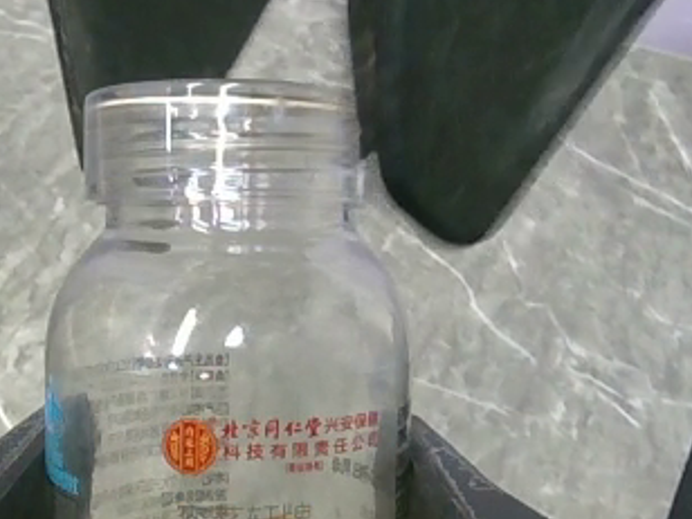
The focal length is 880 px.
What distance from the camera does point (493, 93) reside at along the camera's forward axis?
0.08 m

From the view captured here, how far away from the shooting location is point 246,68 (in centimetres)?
58.9

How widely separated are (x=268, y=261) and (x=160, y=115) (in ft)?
0.07

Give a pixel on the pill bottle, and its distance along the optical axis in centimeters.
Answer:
[228, 502], 9.8 centimeters

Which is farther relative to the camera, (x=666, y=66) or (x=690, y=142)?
(x=666, y=66)

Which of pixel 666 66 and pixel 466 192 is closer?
pixel 466 192

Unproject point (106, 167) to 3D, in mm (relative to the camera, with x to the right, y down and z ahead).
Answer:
(-29, -11, 107)

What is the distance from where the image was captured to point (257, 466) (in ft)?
0.32

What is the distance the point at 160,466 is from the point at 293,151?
0.04 m

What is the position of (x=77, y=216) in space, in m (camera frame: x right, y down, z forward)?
(-0.153, -0.024, 0.494)

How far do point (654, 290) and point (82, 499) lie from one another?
0.41 m

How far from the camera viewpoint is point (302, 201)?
0.10 metres

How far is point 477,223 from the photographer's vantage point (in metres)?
0.08

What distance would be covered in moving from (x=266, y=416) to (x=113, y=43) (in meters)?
0.07

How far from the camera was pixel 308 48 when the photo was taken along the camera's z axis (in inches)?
23.75

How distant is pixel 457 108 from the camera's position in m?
0.07

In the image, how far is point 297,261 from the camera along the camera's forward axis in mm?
104

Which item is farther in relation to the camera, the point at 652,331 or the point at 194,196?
the point at 652,331

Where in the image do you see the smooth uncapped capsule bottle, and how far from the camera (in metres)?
[225,344], 0.099 metres
